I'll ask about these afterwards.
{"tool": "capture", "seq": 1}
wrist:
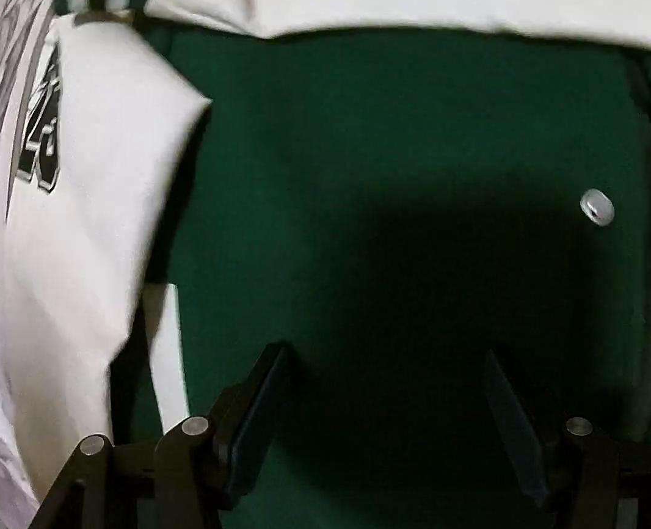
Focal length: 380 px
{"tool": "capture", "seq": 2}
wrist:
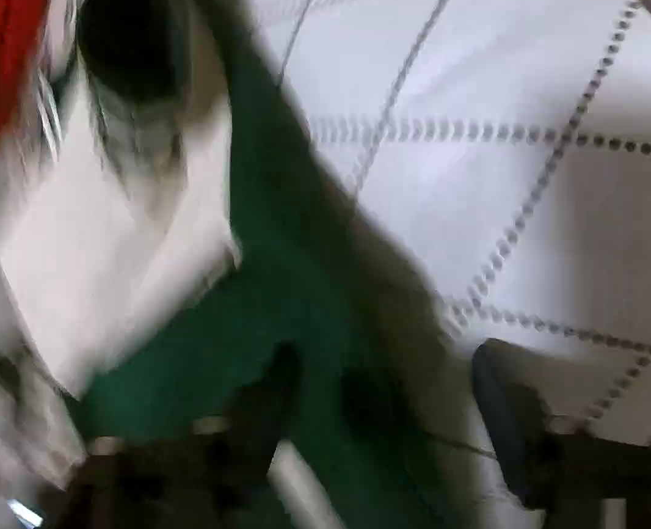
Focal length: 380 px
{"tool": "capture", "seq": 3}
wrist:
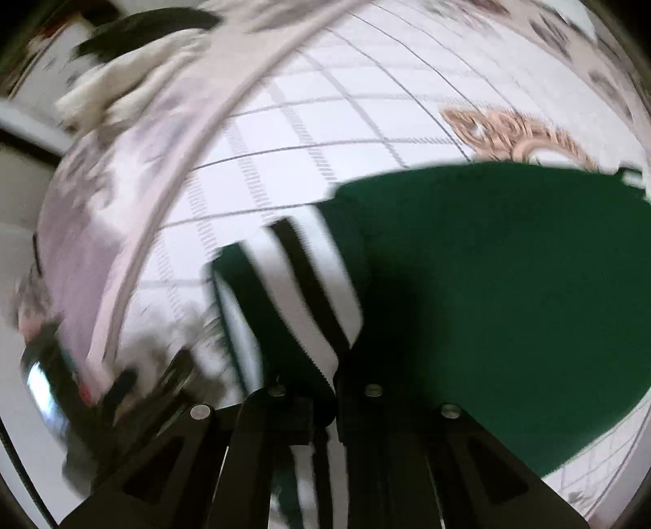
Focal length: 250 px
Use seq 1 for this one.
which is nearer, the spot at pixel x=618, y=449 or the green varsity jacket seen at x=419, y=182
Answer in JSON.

{"answer": "spot at pixel x=618, y=449"}

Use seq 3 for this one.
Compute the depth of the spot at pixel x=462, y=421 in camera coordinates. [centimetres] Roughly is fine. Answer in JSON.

{"answer_cm": 6}

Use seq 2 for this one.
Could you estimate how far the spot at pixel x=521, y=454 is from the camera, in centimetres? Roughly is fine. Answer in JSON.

{"answer_cm": 6}

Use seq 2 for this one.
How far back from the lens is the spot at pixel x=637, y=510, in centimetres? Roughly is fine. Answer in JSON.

{"answer_cm": 4}

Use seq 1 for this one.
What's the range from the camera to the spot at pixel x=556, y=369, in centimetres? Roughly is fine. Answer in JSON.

{"answer_cm": 9}

